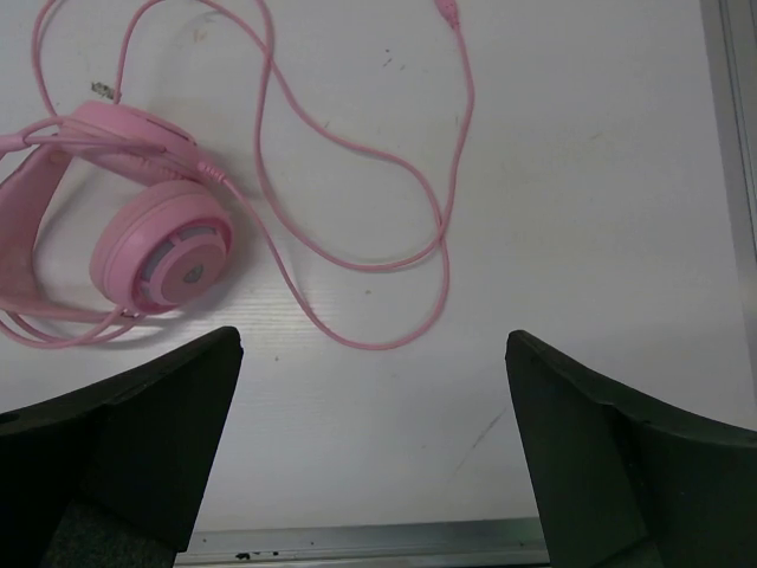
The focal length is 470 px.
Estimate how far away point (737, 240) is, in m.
0.406
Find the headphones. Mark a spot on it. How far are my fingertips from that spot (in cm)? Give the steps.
Where the fingertips would meet: pixel (370, 340), depth ≈ 14.9 cm
Headphones: pixel (163, 247), depth ≈ 31.5 cm
Ahead = object depth - fingertip depth = 31.5 - 14.9 = 16.6 cm
Right of the fingertips ≈ -14.8 cm
Down from the fingertips ≈ -4.1 cm
Total distance = √(ahead² + right² + down²) = √(16.6² + (-14.8)² + (-4.1)²) = 22.6 cm
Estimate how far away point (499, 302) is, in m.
0.396
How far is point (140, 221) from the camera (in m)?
0.305
